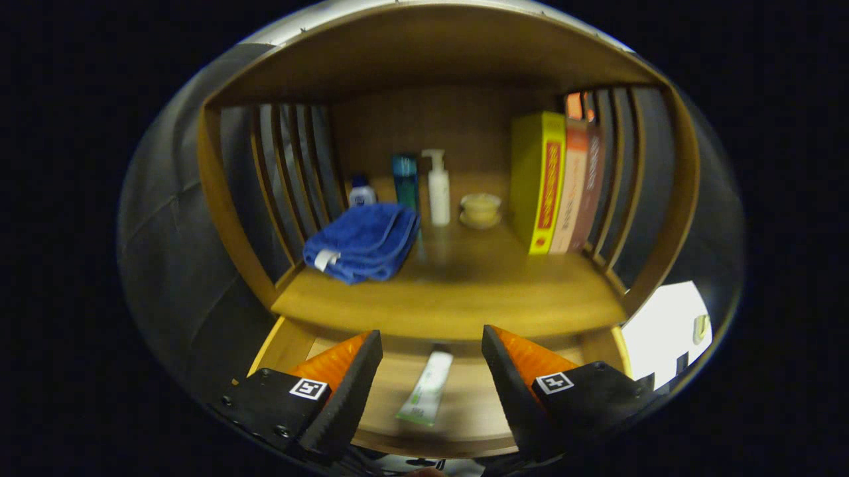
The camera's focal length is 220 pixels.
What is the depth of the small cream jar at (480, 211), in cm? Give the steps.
Physical span ≈ 8.5 cm
Edges: (459, 211), (500, 211)
Span in pixels = 500 - 459 = 41 px
Distance = focal length × physical span / span in pixels = 220 × 8.5 / 41 = 45.6 cm
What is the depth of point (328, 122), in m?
0.40
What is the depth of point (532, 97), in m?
0.32
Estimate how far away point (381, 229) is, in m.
0.34
